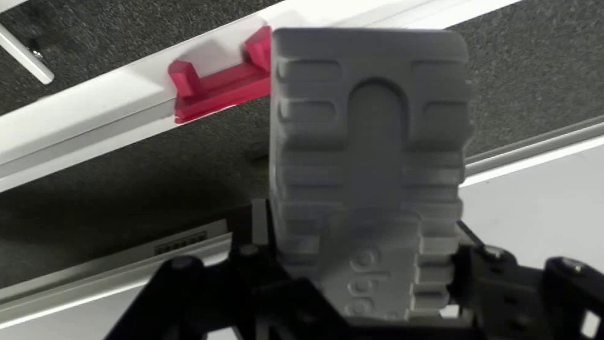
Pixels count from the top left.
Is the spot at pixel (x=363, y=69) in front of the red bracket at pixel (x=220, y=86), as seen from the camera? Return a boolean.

true

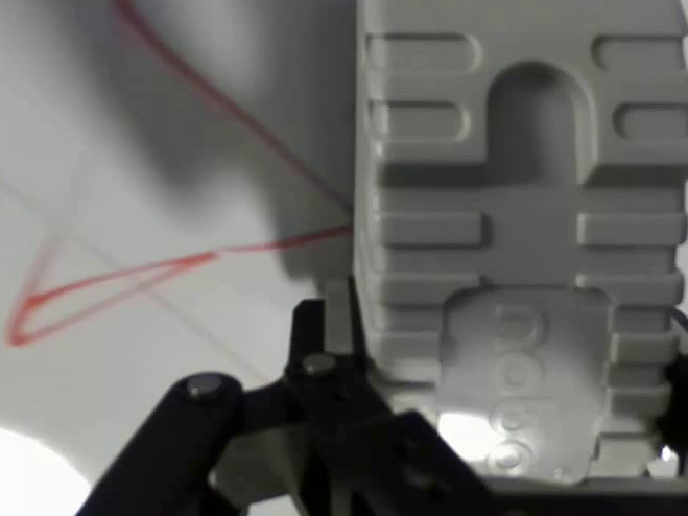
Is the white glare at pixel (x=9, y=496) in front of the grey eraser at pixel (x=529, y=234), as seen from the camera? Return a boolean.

false

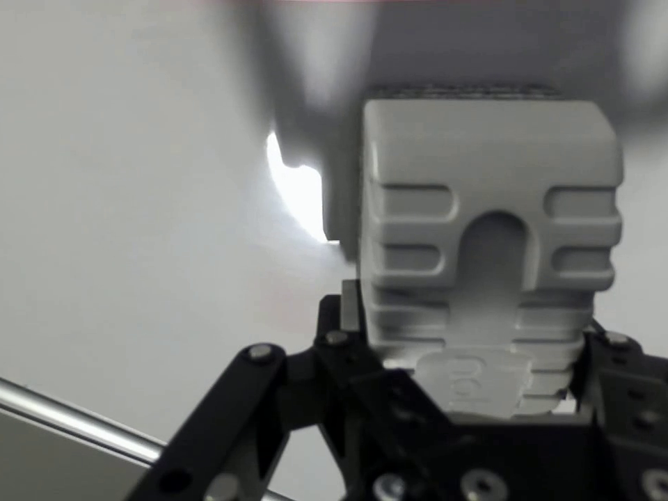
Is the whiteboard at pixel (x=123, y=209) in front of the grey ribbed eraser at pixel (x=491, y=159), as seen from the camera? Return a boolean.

false

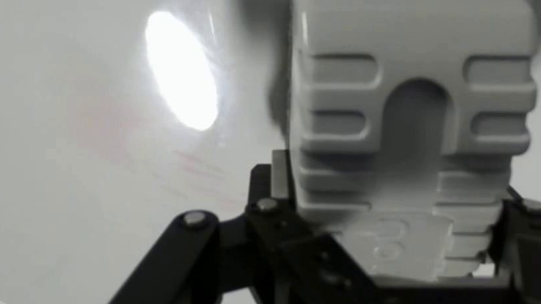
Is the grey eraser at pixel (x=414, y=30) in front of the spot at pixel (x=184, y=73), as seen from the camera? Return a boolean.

true

